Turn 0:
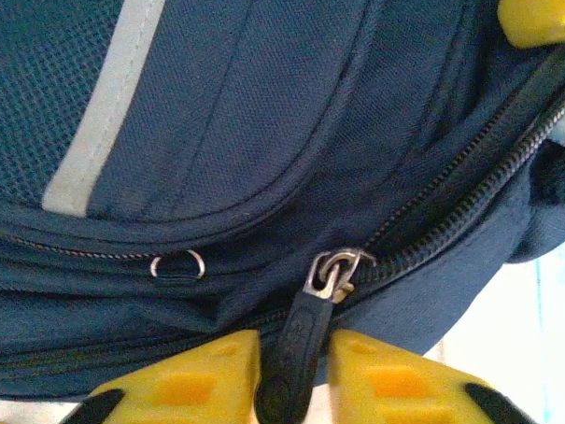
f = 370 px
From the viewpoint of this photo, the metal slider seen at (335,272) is nine centimetres away.
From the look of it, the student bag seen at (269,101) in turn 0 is eight centimetres from the camera.
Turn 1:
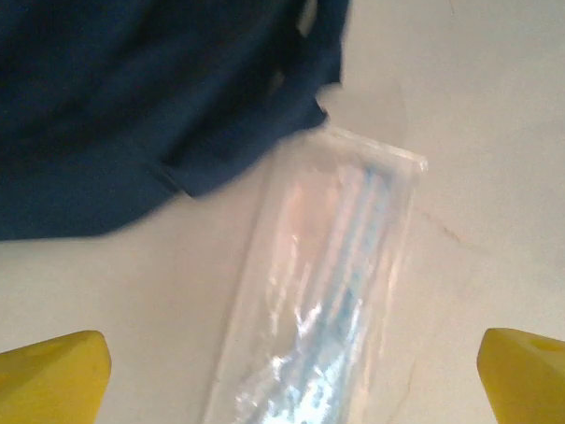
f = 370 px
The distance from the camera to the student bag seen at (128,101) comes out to fourteen centimetres.
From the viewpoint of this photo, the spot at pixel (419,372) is twenty-one centimetres away.
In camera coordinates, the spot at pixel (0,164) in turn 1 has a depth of twelve centimetres.
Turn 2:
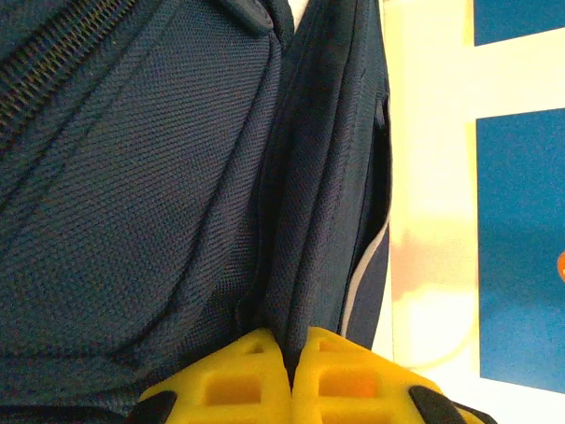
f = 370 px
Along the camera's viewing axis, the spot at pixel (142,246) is eight centimetres out.
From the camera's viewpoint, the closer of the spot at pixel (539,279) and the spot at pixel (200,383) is the spot at pixel (200,383).
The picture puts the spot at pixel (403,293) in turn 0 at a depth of ten centimetres.
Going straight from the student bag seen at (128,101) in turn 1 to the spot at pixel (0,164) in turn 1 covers five centimetres.
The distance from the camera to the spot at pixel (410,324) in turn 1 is twenty-one centimetres.
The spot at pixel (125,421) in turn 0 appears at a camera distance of six centimetres.
